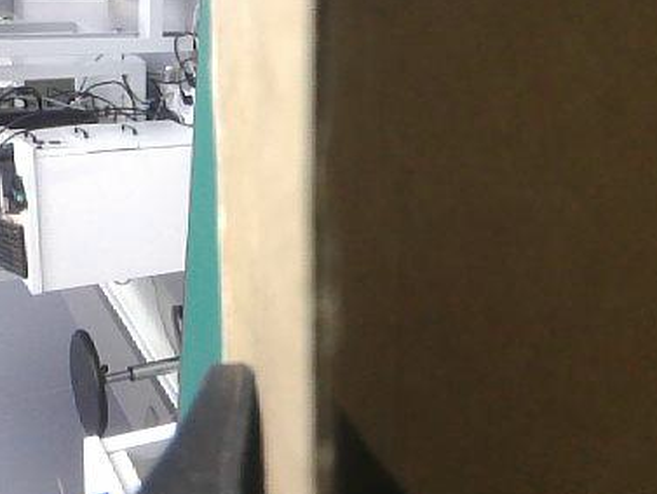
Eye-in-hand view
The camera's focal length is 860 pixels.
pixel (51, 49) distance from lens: 292.4 cm
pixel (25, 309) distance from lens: 427.1 cm
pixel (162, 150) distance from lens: 285.7 cm
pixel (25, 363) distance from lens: 398.3 cm
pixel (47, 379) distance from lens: 393.7 cm
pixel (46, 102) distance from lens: 298.1 cm
